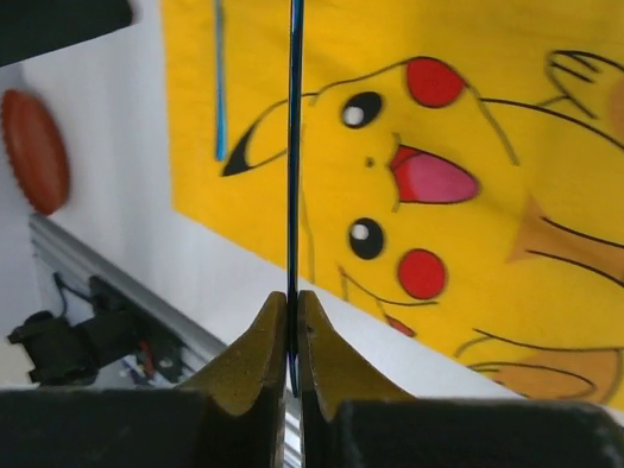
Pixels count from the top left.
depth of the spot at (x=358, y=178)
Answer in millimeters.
306 millimeters
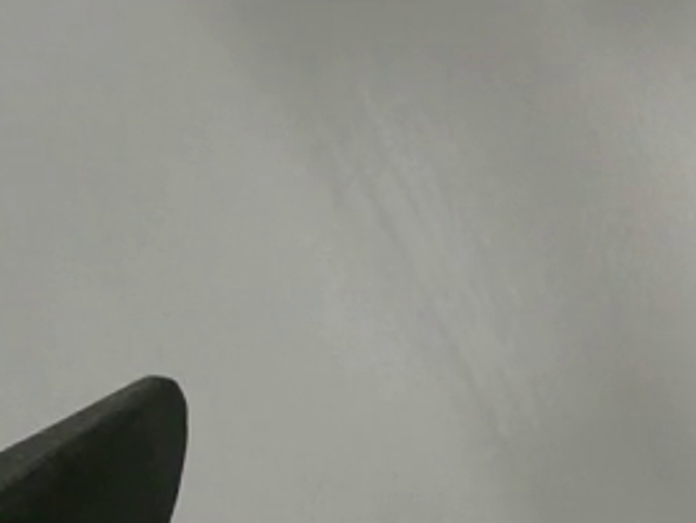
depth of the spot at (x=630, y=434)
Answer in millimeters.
296 millimeters
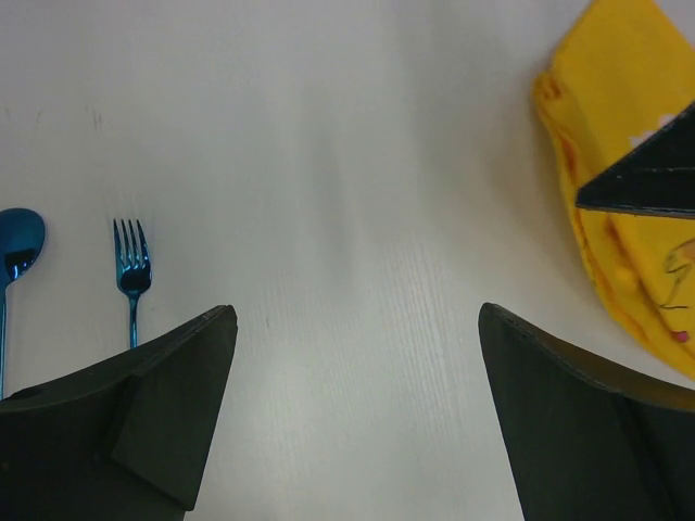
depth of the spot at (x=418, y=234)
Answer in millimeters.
368 millimeters
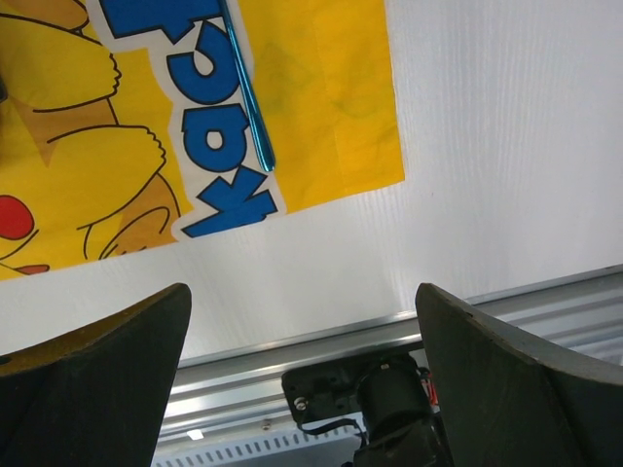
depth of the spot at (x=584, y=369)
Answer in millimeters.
68 millimeters
